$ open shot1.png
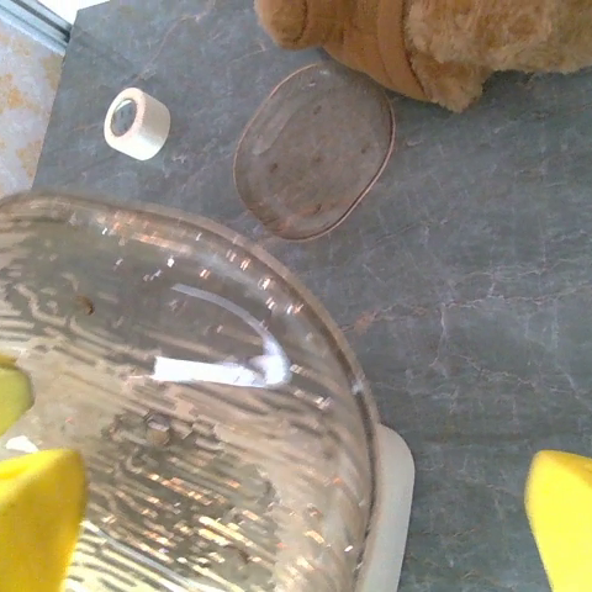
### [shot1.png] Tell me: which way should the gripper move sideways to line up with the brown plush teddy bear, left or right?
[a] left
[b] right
b

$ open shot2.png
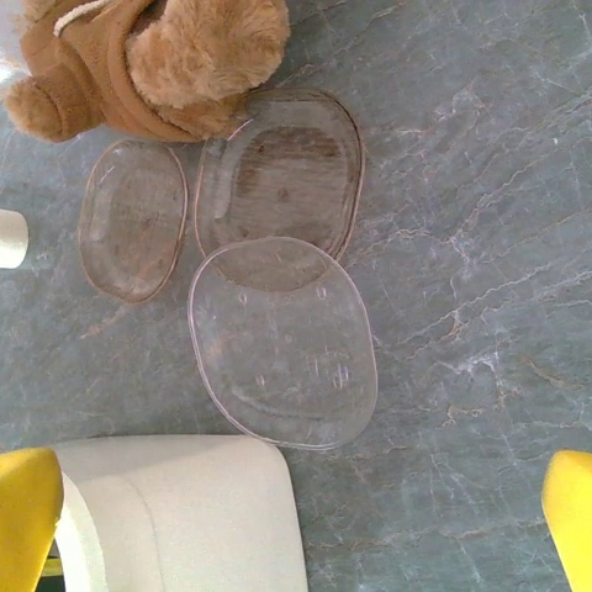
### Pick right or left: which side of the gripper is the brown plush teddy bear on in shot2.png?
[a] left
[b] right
a

